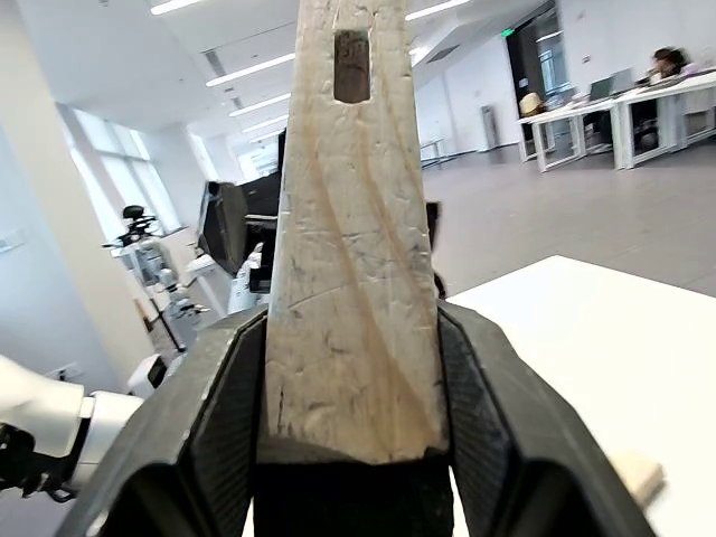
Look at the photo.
How far away from the viewer does the leg located at (352, 225) sit? Give it in cm. A rough figure will do. Write numbers in words. -> Nine centimetres.
Depth-wise, the surface at (321, 87) or the surface at (279, 430): which comes first? -> The surface at (279, 430).
Please tell me whether the surface at (78, 420) or the surface at (289, 329) is farther from the camera. -> The surface at (78, 420).
Under 20 centimetres from the camera, the surface at (357, 85)? Write 1 for yes and 0 for no. -> 1
Estimate the camera's range to the surface at (426, 283). Give it in cm. A rough figure will do. Write numbers in words. -> Eight centimetres.
In the actual world, the surface at (321, 87) is how far from the surface at (426, 283)? Give it in cm. A rough figure will do. Write numbers in words. -> Seven centimetres.
Estimate, in the real 3D scene, the distance from the surface at (279, 430) to the leg located at (352, 225). Give it in cm. A rough figure will do. Write numbers in words. -> Five centimetres.
